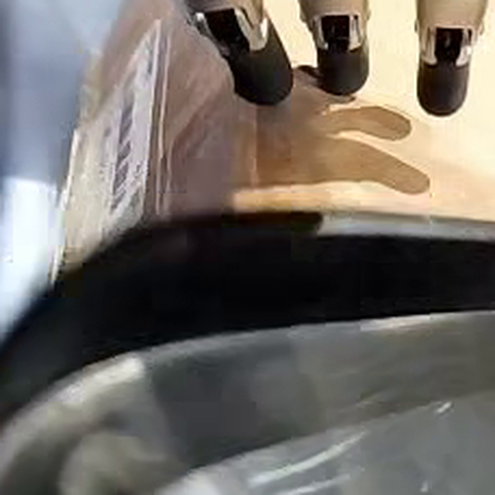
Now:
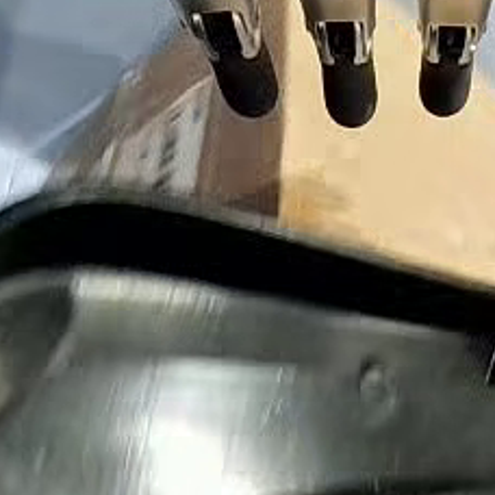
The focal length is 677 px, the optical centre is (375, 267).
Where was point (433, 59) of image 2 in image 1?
on the gripper
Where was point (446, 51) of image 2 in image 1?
on the gripper
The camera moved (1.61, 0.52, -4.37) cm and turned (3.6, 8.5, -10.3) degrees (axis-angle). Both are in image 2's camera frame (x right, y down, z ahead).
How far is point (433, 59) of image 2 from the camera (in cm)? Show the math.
In image 1: it moves with the camera, so can't triangulate
Depth by eye ~ 16.8 cm
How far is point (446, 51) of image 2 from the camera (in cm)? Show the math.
In image 1: it moves with the camera, so can't triangulate
Depth by eye ~ 16.5 cm
